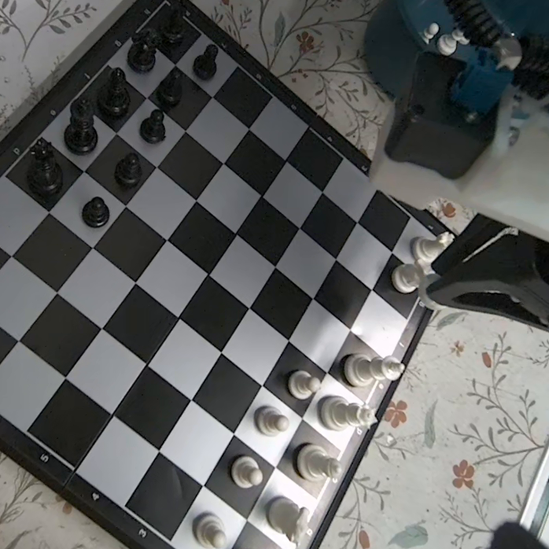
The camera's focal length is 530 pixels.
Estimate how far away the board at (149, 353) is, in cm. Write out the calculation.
Actual span ≈ 27.8 cm
Opposite edges: (49, 484), (326, 123)
Span in pixels = √((326 - 49)² + (484 - 123)²) = 455 px
Distance = focal length · actual span / span in pixels = 530 · 27.8 / 455 = 32.4 cm
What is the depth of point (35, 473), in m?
0.28
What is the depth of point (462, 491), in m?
0.37
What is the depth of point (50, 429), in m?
0.29
